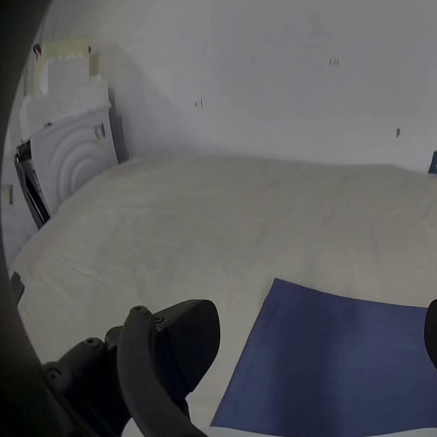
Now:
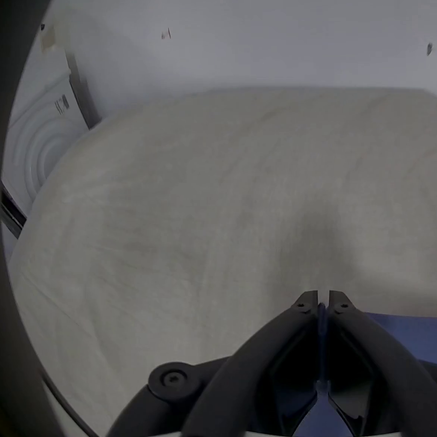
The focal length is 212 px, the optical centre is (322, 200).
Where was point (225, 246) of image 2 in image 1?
[246, 256]
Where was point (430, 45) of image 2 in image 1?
[399, 127]
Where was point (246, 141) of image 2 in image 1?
[259, 199]
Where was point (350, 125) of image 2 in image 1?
[329, 193]
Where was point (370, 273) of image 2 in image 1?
[328, 275]
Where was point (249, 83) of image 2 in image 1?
[259, 154]
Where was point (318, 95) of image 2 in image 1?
[310, 169]
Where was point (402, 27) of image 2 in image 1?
[377, 115]
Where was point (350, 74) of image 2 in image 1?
[336, 153]
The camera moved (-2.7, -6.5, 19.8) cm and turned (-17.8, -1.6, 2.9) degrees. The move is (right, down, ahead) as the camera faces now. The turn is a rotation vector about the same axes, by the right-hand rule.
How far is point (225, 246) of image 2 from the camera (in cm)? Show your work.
In image 1: (246, 256)
Lens distortion: too large to triangulate
Depth ≈ 23.7 cm
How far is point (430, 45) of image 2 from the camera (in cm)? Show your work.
In image 1: (399, 127)
Lens distortion: too large to triangulate
Depth ≈ 56.1 cm
